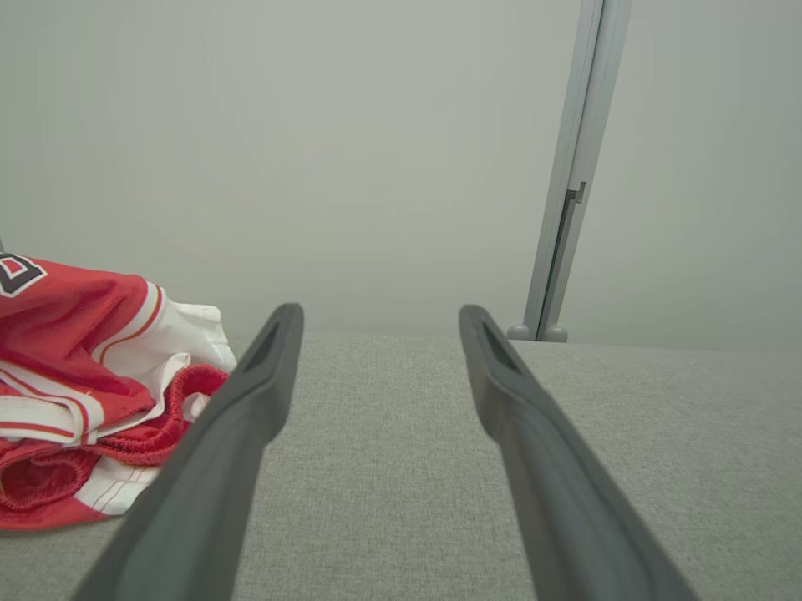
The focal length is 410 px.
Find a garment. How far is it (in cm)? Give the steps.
Location: (43, 372)
Edges: (18, 527), (56, 264)
Apparent size = √((56 - 18)² + (527 - 264)²) = 266 px
Physical size ≈ 15.1 cm
Depth = focal length · physical size / apparent size = 410 · 15.1 / 266 = 23.3 cm
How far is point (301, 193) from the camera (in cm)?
67.5
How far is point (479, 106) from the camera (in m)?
0.615
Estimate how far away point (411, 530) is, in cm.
23.2
